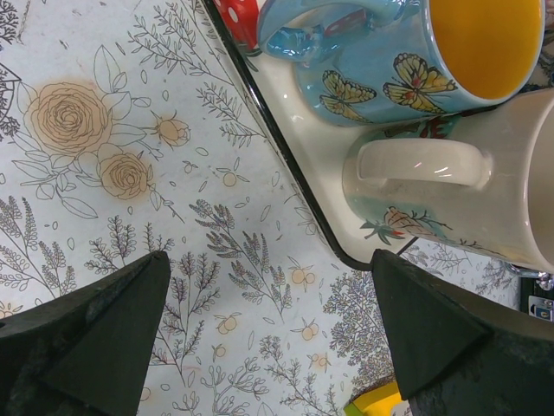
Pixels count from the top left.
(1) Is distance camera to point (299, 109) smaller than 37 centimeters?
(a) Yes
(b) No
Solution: (a)
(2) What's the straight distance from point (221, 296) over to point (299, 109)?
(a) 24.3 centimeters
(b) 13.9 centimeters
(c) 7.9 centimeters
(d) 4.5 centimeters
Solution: (b)
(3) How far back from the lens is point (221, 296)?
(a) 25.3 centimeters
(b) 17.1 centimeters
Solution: (a)
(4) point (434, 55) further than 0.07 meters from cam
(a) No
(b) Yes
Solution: (b)
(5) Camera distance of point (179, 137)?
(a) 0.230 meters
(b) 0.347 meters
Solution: (a)
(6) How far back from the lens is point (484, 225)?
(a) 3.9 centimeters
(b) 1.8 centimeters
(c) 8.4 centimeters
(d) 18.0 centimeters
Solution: (d)
